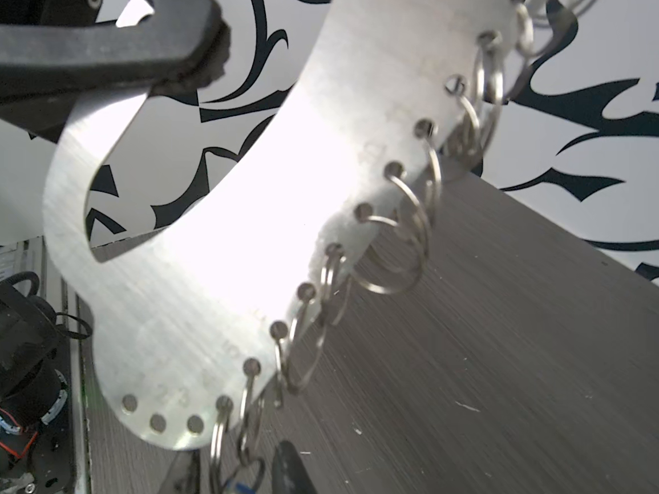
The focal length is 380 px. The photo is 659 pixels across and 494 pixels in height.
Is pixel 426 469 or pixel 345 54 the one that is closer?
pixel 345 54

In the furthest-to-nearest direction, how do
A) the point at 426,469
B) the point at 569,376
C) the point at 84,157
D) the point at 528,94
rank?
the point at 528,94 → the point at 569,376 → the point at 426,469 → the point at 84,157

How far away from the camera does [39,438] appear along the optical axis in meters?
0.332

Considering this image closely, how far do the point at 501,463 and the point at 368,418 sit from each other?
0.390ft

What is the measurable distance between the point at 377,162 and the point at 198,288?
0.055 meters

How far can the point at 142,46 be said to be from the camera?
0.084 m

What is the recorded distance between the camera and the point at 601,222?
0.672m

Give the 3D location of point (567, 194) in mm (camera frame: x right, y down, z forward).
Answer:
(352, -77, 698)

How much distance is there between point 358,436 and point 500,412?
14.8cm

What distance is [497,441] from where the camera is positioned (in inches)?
16.39

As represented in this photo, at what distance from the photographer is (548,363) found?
1.615 ft

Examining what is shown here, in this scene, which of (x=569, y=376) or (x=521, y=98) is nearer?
(x=569, y=376)

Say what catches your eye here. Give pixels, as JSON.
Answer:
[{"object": "keyring", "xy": [408, 287]}, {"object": "split rings", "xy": [230, 480]}]

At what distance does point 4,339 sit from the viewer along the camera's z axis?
0.274 metres

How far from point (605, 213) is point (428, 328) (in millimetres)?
340

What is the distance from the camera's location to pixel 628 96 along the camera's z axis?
1.980ft

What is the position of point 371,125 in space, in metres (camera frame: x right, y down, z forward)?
(0.009, -0.029, 0.101)

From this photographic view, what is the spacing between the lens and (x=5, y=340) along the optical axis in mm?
274
